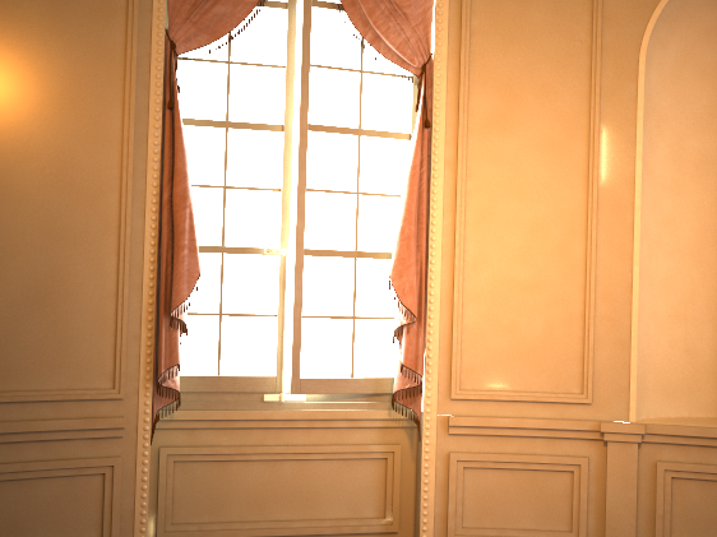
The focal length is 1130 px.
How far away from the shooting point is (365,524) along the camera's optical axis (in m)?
5.79

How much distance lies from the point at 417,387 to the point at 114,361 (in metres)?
1.46

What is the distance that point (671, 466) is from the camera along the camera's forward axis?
5351 millimetres

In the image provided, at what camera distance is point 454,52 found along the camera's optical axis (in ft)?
18.5

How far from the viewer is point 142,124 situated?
5.33 metres

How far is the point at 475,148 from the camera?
5618 mm

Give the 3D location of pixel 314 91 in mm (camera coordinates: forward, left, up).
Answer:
(5678, 216, 884)

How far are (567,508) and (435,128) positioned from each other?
6.53 ft

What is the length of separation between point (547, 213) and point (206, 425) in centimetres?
198

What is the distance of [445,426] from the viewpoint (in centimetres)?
560

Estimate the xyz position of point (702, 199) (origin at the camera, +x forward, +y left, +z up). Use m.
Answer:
(5.75, -1.78, 0.36)

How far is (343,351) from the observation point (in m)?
5.73

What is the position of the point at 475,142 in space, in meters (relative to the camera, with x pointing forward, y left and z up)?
(5.62, -0.58, 0.63)

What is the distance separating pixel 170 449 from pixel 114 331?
0.70 m

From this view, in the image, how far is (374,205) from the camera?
19.0ft

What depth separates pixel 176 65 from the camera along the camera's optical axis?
5.40m

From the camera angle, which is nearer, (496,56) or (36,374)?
(36,374)

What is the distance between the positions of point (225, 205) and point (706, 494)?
2734 mm

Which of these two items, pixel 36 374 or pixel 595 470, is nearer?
pixel 36 374

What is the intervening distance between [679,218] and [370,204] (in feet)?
5.22

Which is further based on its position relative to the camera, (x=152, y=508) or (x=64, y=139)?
(x=152, y=508)
